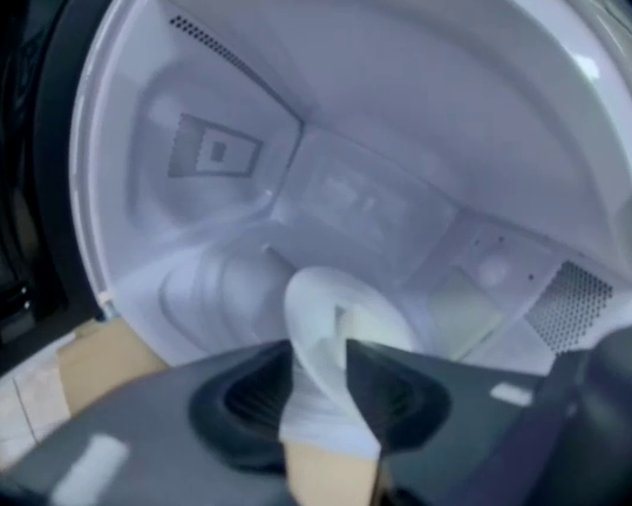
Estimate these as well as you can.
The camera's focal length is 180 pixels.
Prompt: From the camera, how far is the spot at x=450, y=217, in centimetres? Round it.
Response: The z-distance from the camera to the spot at x=450, y=217 is 25 centimetres.

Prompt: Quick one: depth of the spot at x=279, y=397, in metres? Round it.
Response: Along the camera's viewing axis, the spot at x=279, y=397 is 0.09 metres out.

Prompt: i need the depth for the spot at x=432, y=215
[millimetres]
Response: The spot at x=432, y=215 is at a depth of 253 millimetres.

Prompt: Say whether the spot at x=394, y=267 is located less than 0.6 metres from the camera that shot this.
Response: yes

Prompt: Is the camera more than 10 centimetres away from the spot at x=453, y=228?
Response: yes

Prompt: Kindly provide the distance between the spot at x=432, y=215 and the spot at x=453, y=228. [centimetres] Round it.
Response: A string stretched from the spot at x=432, y=215 to the spot at x=453, y=228 would measure 4 centimetres.

